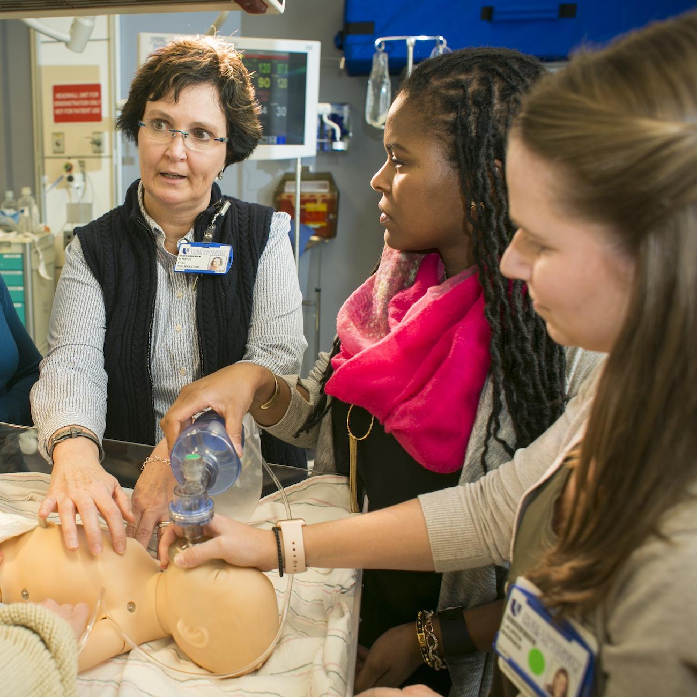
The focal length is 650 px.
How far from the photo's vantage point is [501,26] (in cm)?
338

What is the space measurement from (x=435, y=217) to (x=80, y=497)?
30.9 inches

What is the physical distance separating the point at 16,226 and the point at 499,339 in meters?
3.49

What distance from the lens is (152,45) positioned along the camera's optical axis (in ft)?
11.1

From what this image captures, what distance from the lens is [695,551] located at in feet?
1.88

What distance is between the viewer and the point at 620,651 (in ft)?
1.99

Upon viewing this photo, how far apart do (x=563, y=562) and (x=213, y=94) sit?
57.2 inches

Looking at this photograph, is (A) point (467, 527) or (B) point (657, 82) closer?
(B) point (657, 82)

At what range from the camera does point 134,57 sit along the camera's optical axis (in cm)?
404

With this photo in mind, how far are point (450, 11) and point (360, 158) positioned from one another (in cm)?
99

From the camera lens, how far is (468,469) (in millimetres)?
1145

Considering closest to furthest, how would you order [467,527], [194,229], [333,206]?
[467,527] < [194,229] < [333,206]

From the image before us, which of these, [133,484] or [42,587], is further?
[133,484]

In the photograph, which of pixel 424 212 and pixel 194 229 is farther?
pixel 194 229

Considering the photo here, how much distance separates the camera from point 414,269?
1.39m

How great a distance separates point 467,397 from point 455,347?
9 centimetres

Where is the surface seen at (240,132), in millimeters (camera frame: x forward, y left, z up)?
(1785, 295, 589)

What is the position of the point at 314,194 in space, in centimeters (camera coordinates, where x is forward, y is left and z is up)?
(406, 21, 95)

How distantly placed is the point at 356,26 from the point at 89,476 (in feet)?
10.3

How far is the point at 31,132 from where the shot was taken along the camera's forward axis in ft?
13.5

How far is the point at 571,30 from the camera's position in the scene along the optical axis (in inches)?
132

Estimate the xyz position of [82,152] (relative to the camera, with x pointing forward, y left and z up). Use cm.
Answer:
(405, 165, 121)

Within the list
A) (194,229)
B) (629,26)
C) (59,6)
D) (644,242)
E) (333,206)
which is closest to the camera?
(644,242)
